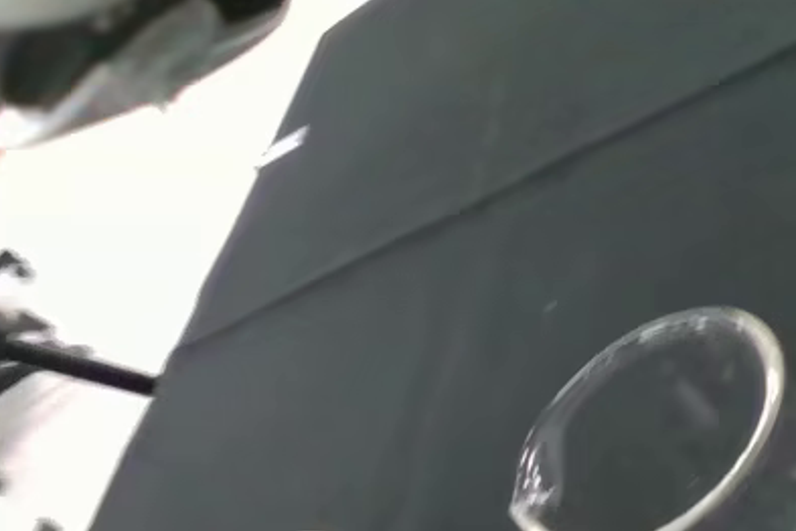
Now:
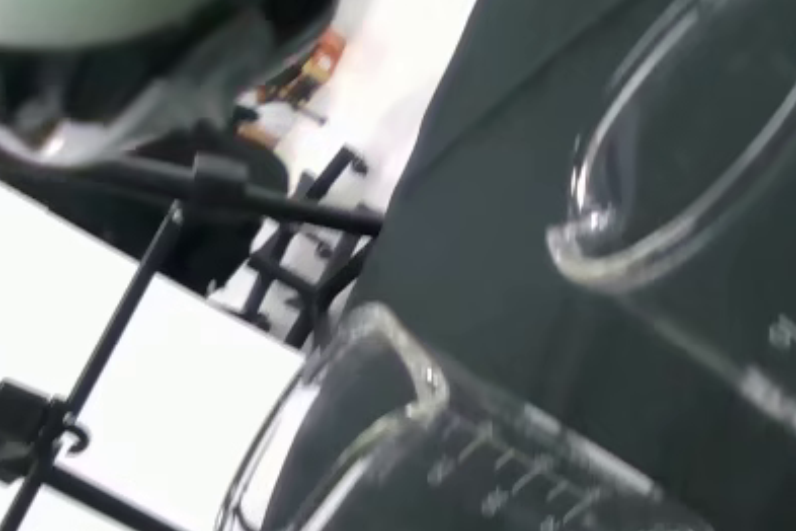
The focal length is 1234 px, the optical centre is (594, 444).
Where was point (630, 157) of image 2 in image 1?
[559, 446]
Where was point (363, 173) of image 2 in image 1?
[26, 278]
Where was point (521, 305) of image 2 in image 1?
[338, 495]
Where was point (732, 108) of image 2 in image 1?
[645, 420]
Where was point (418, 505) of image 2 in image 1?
out of view
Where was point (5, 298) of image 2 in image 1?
out of view
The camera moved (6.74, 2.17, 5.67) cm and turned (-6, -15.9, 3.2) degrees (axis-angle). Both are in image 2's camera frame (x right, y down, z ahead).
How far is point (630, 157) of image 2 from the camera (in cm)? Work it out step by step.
Match in image 1: (559, 446)
Lens distortion: small
Corrected for the turn = (559, 446) rotated by (6, 15.9, -3.2) degrees = (905, 306)
Shift in x = 905 - 630 = 275 px
Pixels from centre = 905 - 594 = 311 px
Depth = (focal length · move right - pixels from centre · move ahead) / shift = (1234 · 6.74 - 311 · 5.67) / 275 = (8317.16 - 1763.37) / 275 = 6553.79 / 275 = 23.8 cm
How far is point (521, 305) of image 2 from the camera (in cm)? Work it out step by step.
Match in image 1: (338, 495)
Lens distortion: small
Corrected for the turn = (338, 495) rotated by (6, 15.9, -3.2) degrees = (684, 370)
Shift in x = 684 - 521 = 163 px
Pixels from centre = 684 - 594 = 90 px
Depth = (focal length · move right - pixels from centre · move ahead) / shift = (1234 · 6.74 - 90 · 5.67) / 163 = (8317.16 - 510.3) / 163 = 7806.86 / 163 = 47.9 cm
